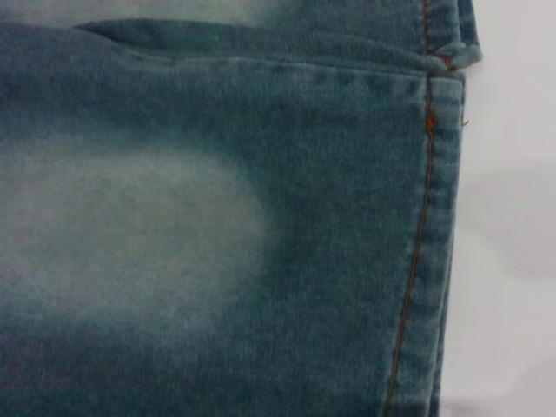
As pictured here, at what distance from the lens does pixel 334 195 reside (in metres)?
0.23

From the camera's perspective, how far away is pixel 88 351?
222mm

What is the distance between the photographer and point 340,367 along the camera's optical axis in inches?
8.34

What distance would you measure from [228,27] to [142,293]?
0.433 ft

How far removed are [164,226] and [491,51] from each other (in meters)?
0.17

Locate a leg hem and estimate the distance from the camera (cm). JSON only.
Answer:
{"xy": [430, 227], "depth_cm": 22.2}

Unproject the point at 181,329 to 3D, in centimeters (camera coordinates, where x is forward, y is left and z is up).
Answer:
(22.3, 4.3, -5.1)

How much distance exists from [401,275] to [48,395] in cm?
15.5

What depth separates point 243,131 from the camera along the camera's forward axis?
9.42 inches

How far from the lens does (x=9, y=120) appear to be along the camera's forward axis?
0.25 meters

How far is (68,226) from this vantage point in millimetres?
239

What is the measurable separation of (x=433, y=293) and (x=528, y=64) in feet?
0.38

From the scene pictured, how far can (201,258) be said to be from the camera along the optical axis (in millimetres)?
231

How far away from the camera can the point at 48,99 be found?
0.25 m

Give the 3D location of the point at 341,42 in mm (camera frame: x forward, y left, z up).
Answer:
(237, -26, 75)
